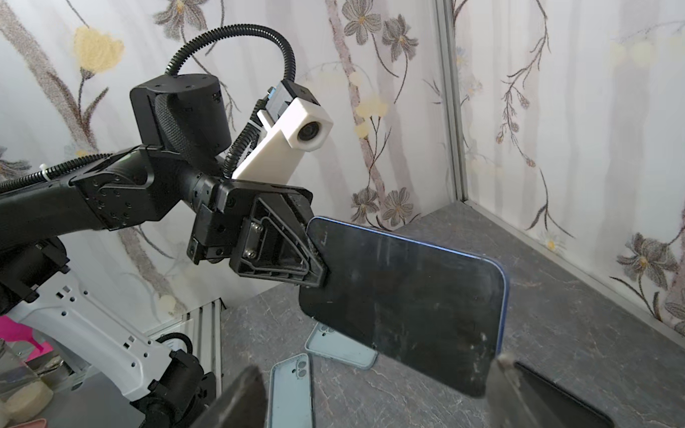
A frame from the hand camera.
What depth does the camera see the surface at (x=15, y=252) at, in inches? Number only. 16.4
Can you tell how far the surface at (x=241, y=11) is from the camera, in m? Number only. 0.681
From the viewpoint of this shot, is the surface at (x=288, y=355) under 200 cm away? Yes
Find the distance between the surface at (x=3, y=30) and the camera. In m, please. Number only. 0.591
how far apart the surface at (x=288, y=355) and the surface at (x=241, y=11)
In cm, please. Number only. 65.2
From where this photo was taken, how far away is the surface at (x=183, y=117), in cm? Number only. 29.7
